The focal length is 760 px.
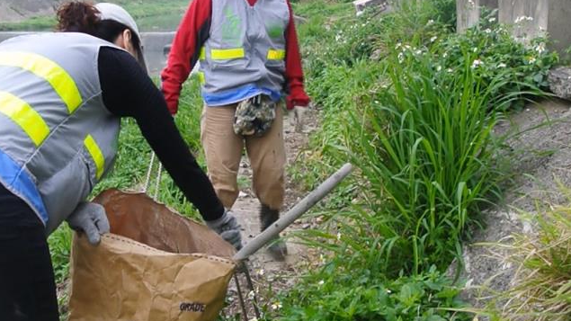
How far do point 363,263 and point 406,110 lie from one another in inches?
30.2

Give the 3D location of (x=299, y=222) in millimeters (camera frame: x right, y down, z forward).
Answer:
(81, 355, 4362)

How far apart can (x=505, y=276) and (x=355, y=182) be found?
113cm

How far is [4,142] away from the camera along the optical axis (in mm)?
1990

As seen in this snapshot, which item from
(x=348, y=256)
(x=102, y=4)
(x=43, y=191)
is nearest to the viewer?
(x=43, y=191)

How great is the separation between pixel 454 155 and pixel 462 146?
0.05 metres

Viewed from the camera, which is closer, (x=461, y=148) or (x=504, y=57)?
(x=461, y=148)

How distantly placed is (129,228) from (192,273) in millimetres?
534

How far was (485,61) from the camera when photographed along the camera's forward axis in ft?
13.5

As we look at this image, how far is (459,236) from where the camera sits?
311 centimetres

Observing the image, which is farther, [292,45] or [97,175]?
[292,45]

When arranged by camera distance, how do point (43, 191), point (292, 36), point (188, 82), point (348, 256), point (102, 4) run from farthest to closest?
point (188, 82) > point (292, 36) > point (348, 256) > point (102, 4) > point (43, 191)

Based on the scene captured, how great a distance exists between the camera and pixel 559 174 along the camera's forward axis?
10.1 ft

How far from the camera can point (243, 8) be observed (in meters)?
3.71

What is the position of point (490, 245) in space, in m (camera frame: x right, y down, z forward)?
(0.71, 0.29, 2.67)

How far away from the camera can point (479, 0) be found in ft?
18.1

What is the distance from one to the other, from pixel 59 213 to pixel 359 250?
1.37 metres

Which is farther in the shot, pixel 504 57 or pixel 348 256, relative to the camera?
pixel 504 57

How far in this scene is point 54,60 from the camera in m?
2.14

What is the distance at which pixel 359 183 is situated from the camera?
3583mm

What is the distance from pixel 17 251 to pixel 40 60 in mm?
560

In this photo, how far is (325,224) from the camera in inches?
154

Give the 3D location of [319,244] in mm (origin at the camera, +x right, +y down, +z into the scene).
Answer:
(143, 353, 3221)
